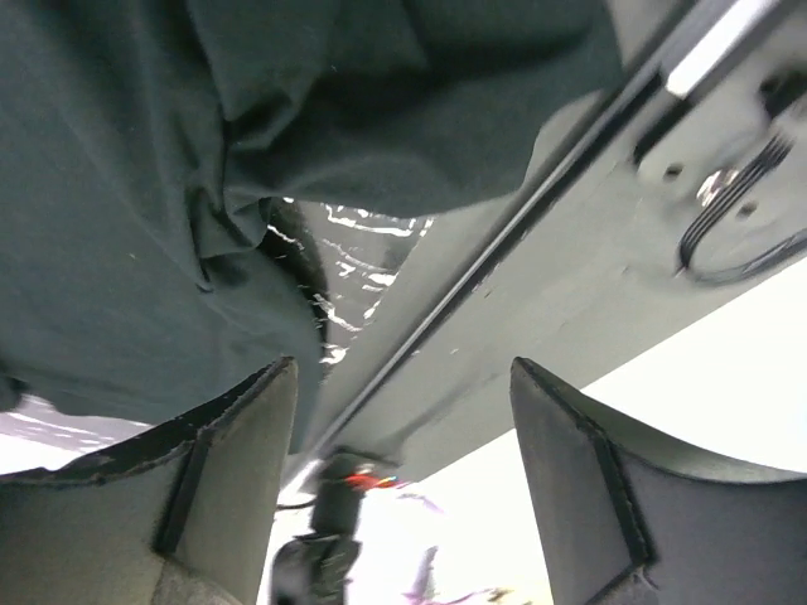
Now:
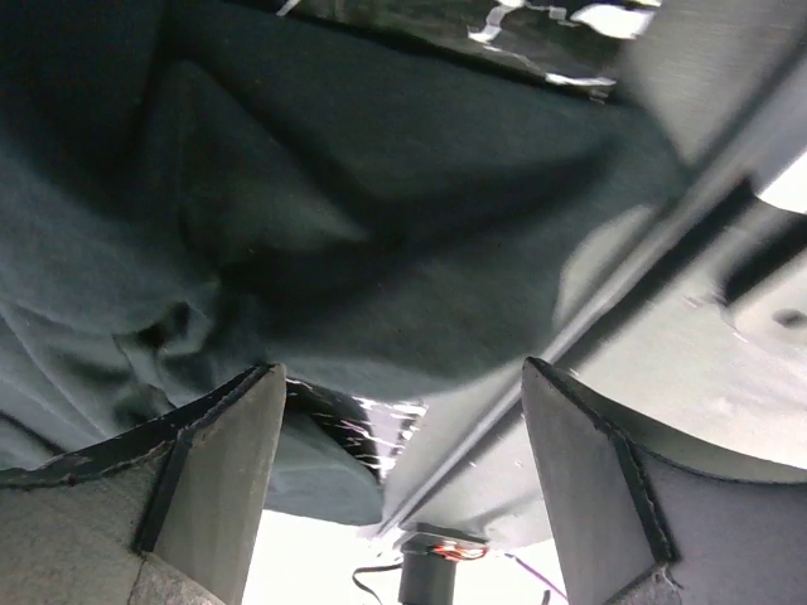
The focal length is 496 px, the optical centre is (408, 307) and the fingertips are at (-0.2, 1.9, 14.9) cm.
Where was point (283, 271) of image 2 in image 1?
[347, 91]
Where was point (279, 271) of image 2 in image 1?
[344, 91]
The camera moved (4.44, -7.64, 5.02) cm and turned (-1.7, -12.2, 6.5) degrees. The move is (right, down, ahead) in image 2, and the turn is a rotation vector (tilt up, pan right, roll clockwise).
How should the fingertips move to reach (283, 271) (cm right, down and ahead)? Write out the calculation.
Match in image 1: (347, 91)
Lens distortion: small
With the camera's turn undone = (347, 91) rotated by (1.7, 12.2, -6.5) degrees = (428, 78)
Disparity in y = 78 − 271 = -193 px
Pixels from centre = 78 − 307 = -229 px
Depth = (focal length × move down − pixels from centre × move ahead) ÷ disparity = (496 × (-7.64) − (-229) × 5.02) ÷ (-193) = (-3789.44 − (-1149.58)) ÷ (-193) = -2639.86 ÷ (-193) = 13.7 cm
Right of the camera = (x − centre x) × depth ÷ focal length = (283 − 408) × 13.7 ÷ 496 = -3.5 cm
Down from the camera = (y − centre y) × depth ÷ focal length = (271 − 307) × 13.7 ÷ 496 = -1.0 cm
Offset = (right, down, depth) − fingertips = (-3.5, -1.0, 13.7) − (-0.2, 1.9, 14.9) = (-3.3, -2.9, -1.2) cm
Would closing now pinch that exact spot? no
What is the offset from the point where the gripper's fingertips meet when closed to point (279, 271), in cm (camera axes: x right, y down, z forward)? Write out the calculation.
Match in image 1: (344, 91)
Lens distortion: small
With the camera's turn undone = (344, 91) rotated by (1.7, 12.2, -6.5) degrees = (425, 78)
Disparity in y = 78 − 271 = -193 px
Pixels from centre = 78 − 307 = -229 px
Depth = (focal length × move down − pixels from centre × move ahead) ÷ disparity = (496 × (-7.64) − (-229) × 5.02) ÷ (-193) = (-3789.44 − (-1149.58)) ÷ (-193) = -2639.86 ÷ (-193) = 13.7 cm
Right of the camera = (x − centre x) × depth ÷ focal length = (279 − 408) × 13.7 ÷ 496 = -3.6 cm
Down from the camera = (y − centre y) × depth ÷ focal length = (271 − 307) × 13.7 ÷ 496 = -1.0 cm
Offset = (right, down, depth) − fingertips = (-3.6, -1.0, 13.7) − (-0.2, 1.9, 14.9) = (-3.4, -2.9, -1.2) cm
Would closing now pinch that exact spot? no
